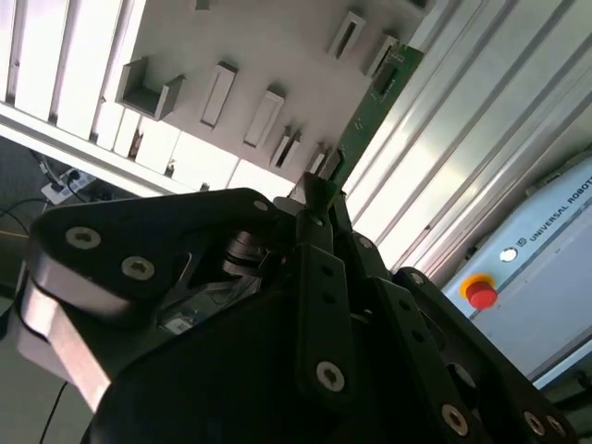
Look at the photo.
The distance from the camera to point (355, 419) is 6.7 centimeters.
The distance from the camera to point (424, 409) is 6.6 centimeters.
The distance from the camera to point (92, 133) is 36.4 centimeters.
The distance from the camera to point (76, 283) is 6.6 centimeters.
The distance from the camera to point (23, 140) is 36.3 centimeters.
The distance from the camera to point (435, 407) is 6.6 centimeters.
